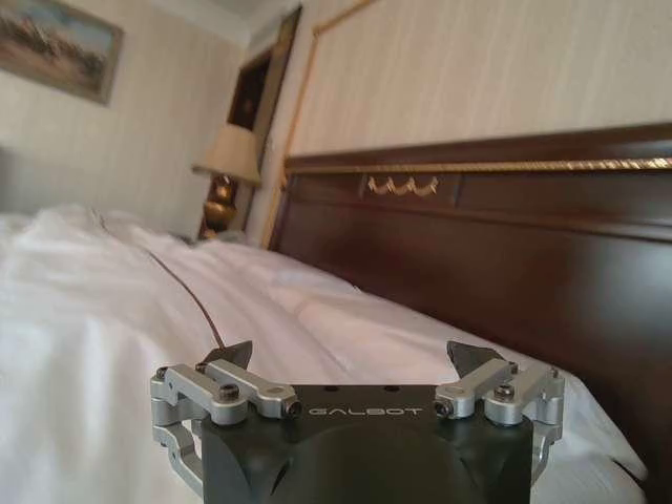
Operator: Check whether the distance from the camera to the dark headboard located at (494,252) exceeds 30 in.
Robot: yes
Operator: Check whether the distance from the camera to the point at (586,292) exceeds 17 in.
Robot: yes
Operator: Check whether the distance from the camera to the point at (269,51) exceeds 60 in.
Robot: yes
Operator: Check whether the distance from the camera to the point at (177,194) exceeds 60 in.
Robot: yes
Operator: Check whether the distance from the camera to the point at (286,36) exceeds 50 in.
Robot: yes
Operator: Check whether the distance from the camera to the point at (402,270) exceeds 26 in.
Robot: yes
